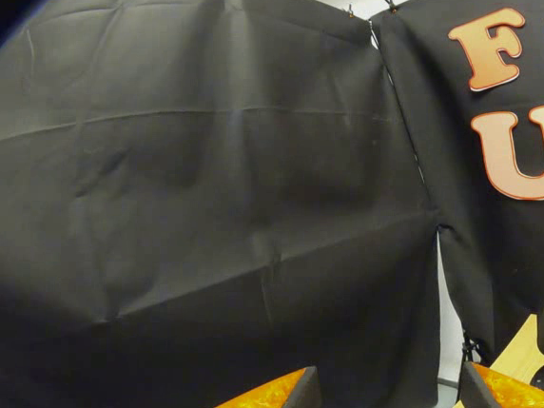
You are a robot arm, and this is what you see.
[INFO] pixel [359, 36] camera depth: 100.2 centimetres
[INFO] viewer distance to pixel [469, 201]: 86.5 centimetres
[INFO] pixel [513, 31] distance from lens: 58.4 centimetres
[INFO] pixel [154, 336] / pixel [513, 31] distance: 127.6 centimetres
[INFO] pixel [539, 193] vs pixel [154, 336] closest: Pixel [154, 336]
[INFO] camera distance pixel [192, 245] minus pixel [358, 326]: -21.0 centimetres
